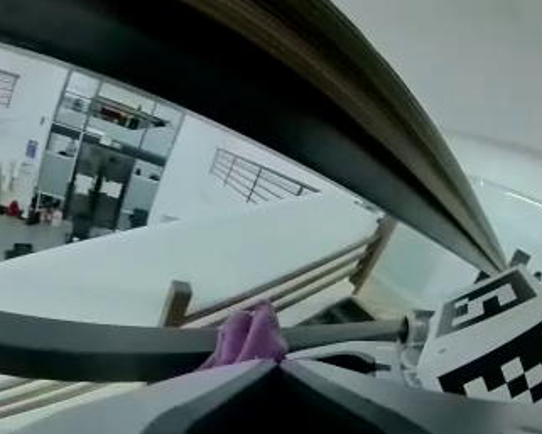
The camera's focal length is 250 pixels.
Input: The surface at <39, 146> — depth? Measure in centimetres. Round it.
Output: around 538 centimetres
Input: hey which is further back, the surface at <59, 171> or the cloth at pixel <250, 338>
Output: the surface at <59, 171>
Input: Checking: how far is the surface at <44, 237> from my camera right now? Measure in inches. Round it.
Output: around 206 inches
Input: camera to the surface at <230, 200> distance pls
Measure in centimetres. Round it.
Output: around 619 centimetres
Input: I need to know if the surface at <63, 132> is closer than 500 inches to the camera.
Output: yes
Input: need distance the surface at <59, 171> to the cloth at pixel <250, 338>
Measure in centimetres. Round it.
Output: around 846 centimetres
